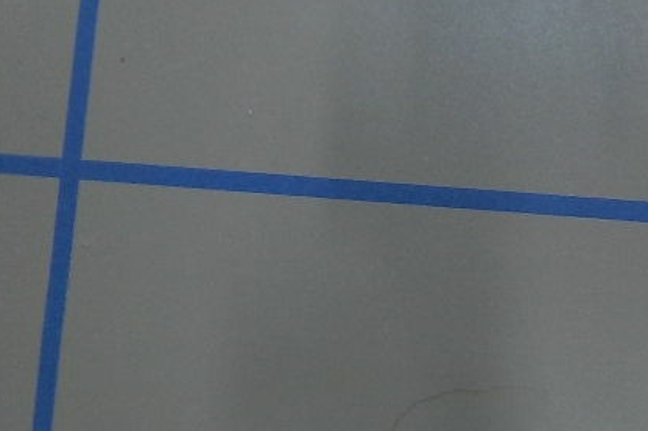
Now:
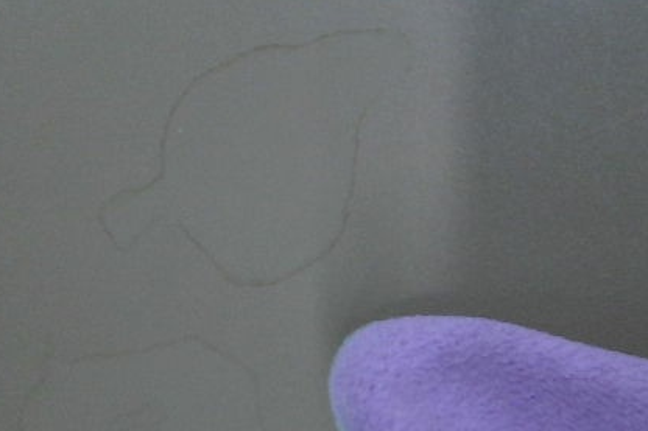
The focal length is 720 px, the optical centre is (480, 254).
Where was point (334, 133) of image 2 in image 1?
out of view
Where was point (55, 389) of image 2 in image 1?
out of view
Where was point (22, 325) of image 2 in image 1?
out of view
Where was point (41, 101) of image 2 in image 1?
[306, 407]
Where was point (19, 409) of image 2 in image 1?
out of view
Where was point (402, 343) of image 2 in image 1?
out of view
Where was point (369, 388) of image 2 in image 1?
out of view
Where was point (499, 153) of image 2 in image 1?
out of view
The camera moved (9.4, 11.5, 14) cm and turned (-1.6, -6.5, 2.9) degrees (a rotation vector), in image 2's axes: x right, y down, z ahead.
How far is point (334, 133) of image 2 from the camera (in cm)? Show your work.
Match in image 1: out of view, so can't triangulate
Depth by eye ≈ 20.6 cm
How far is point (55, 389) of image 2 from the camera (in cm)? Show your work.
Match in image 1: out of view, so can't triangulate
Depth by eye ≈ 21.9 cm
